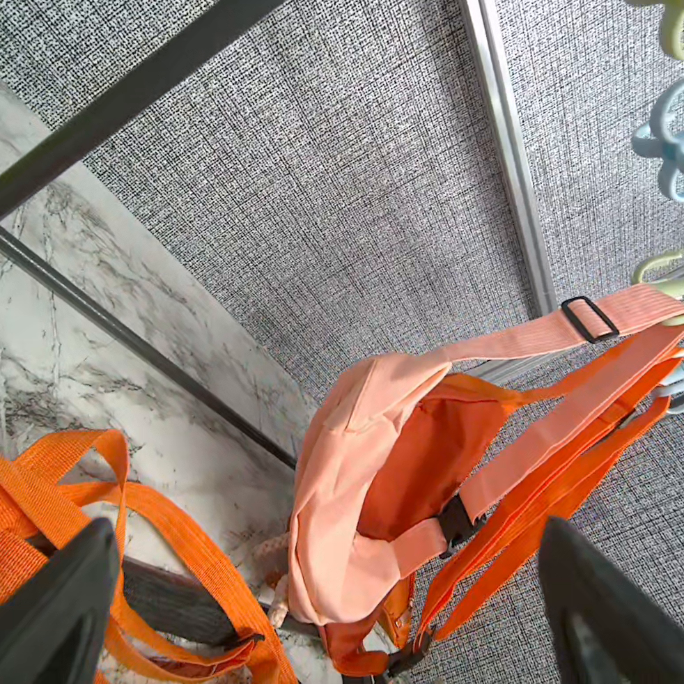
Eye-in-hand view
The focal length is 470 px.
The gap from the gripper tips to the straps at (42, 477) is around 0.227 meters.
